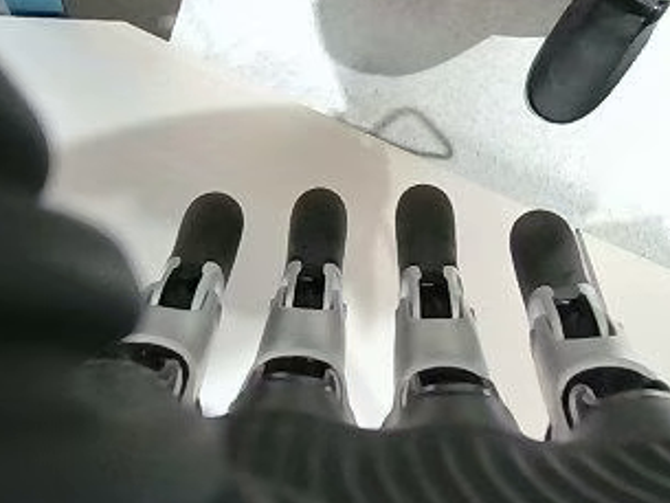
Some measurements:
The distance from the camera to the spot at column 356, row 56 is 57.7 centimeters.
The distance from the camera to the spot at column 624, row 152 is 55.5 centimeters.
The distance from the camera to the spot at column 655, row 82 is 52.8 centimeters.
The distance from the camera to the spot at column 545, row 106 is 53.4 centimeters.
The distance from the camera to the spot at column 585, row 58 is 49.8 centimeters.
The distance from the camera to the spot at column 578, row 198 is 58.0 centimeters.
